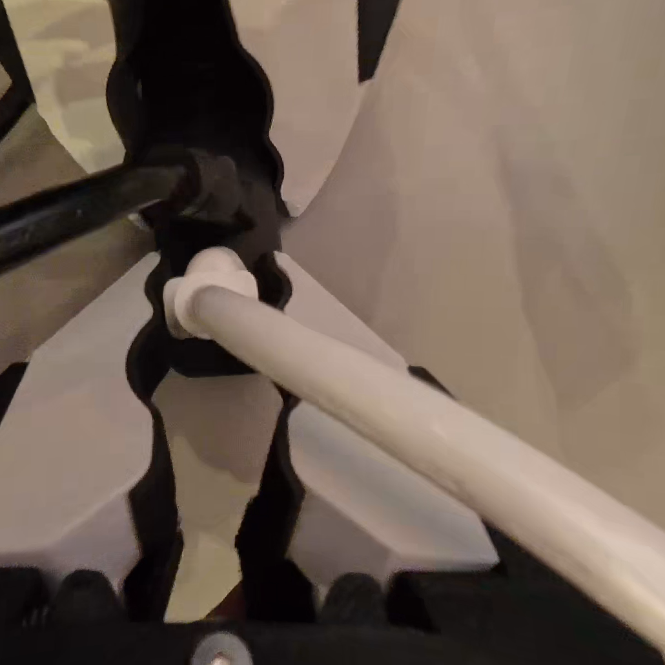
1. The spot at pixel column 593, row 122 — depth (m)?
Maybe 0.184 m.
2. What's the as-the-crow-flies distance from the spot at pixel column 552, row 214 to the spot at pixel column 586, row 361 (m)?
That's roughly 0.049 m.
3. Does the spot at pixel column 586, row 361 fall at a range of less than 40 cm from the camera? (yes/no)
yes
